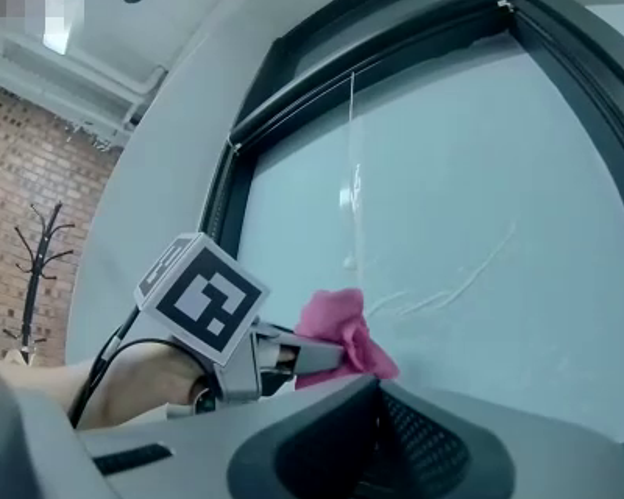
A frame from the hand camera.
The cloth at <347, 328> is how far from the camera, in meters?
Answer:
0.241 m
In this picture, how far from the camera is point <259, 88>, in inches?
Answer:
36.3 in
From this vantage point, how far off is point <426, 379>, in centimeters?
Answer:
24.3 cm
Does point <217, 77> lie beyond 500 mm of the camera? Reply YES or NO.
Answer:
YES
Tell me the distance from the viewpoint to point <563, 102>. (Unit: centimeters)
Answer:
19.6 cm
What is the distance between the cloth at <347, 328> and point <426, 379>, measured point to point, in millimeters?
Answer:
128 mm
